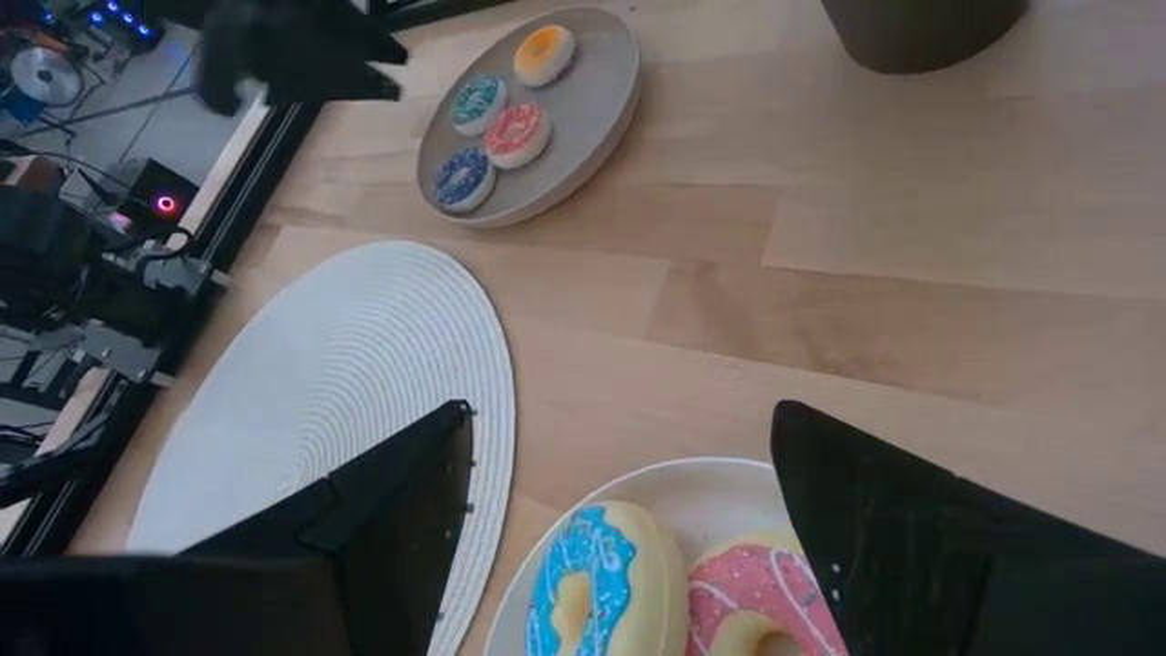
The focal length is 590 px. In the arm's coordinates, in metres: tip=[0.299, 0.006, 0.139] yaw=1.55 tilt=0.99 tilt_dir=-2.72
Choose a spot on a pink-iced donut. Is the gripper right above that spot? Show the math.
Pink-iced donut: pixel (755, 594)
Spot straight below the gripper: (830, 540)
Offset right in the image ≈ -0.022 m
Offset up in the image ≈ -0.020 m
Image right, in the arm's axes = (cos(yaw), sin(yaw)) = (cos(1.55), sin(1.55)) = (0.021, 1.000)
Image up, in the arm's axes = (-sin(yaw), cos(yaw)) = (-1.000, 0.021)
Move = offset right × image right + offset up × image up = -0.022 × (0.021, 1.000) + (-0.020) × (-1.000, 0.021) = (0.020, -0.022) m
Target = tip + move = (0.299, 0.006) + (0.020, -0.022) = (0.319, -0.016) m
Distance to move = √(0.020² + (-0.022)²) = 0.030 m
Lined up (within 0.02 m)? 0.030 ≥ 0.02, so no
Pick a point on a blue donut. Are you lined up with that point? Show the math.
Blue donut: pixel (460, 175)
Spot straight below the gripper: (830, 540)
Offset right in the image ≈ -0.199 m
Offset up in the image ≈ 0.261 m
Image right, in the arm's axes = (cos(yaw), sin(yaw)) = (cos(1.55), sin(1.55)) = (0.021, 1.000)
Image up, in the arm's axes = (-sin(yaw), cos(yaw)) = (-1.000, 0.021)
Move = offset right × image right + offset up × image up = -0.199 × (0.021, 1.000) + 0.261 × (-1.000, 0.021) = (-0.265, -0.194) m
Target = tip + move = (0.299, 0.006) + (-0.265, -0.194) = (0.034, -0.188) m
Distance to move = √((-0.265)² + (-0.194)²) = 0.328 m
Lined up (within 0.02 m)? 0.328 ≥ 0.02, so no
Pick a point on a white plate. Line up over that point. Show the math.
White plate: pixel (711, 494)
Spot straight below the gripper: (830, 540)
Offset right in the image ≈ -0.039 m
Offset up in the image ≈ 0.019 m
Image right, in the arm's axes = (cos(yaw), sin(yaw)) = (cos(1.55), sin(1.55)) = (0.021, 1.000)
Image up, in the arm's axes = (-sin(yaw), cos(yaw)) = (-1.000, 0.021)
Move = offset right × image right + offset up × image up = -0.039 × (0.021, 1.000) + 0.019 × (-1.000, 0.021) = (-0.020, -0.039) m
Target = tip + move = (0.299, 0.006) + (-0.020, -0.039) = (0.279, -0.033) m
Distance to move = √((-0.020)² + (-0.039)²) = 0.044 m
Lined up before the move (within 0.02 m)? 0.044 ≥ 0.02, so no
